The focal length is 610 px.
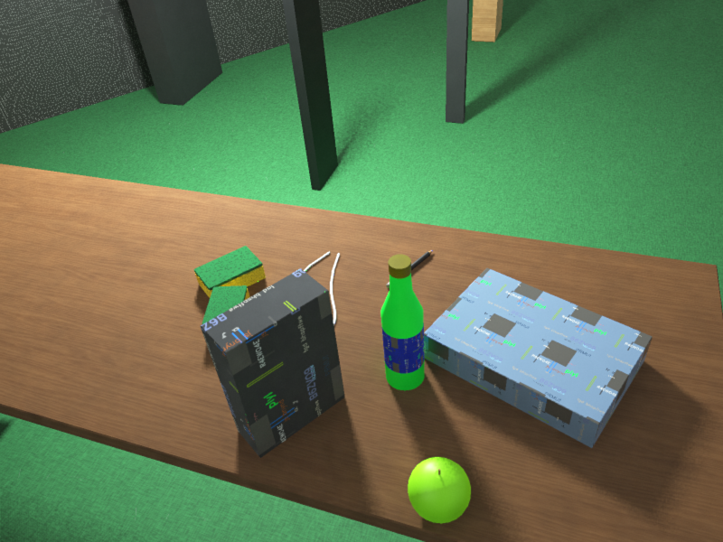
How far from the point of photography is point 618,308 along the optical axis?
1.02m

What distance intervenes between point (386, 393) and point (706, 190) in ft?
6.88

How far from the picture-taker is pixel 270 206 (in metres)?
1.33

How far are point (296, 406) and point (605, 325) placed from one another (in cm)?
47.7

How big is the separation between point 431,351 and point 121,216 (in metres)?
0.80

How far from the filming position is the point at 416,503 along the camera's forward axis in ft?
2.41

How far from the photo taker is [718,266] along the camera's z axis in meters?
2.10

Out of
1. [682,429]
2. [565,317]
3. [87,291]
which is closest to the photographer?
[682,429]

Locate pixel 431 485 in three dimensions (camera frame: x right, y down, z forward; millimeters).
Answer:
(84, 257, 725)

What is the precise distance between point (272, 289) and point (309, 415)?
21.2 centimetres

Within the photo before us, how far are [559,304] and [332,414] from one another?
0.40 meters

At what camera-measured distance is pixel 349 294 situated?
109.3 centimetres

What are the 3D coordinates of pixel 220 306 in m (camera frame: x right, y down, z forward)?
(-0.241, 0.061, 1.038)

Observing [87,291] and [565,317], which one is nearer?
[565,317]

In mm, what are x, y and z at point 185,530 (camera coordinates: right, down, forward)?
(-441, 652, 1520)

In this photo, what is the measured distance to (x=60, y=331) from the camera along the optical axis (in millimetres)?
1078

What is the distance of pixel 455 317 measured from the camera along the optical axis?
953 millimetres

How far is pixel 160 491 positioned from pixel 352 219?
92.8 cm

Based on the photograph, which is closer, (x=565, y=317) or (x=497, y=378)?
(x=497, y=378)

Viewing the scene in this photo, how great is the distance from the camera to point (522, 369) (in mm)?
865

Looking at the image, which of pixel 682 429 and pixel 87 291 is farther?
pixel 87 291

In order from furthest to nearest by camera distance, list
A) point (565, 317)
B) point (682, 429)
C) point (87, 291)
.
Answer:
point (87, 291), point (565, 317), point (682, 429)

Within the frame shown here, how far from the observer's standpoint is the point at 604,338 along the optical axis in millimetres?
896
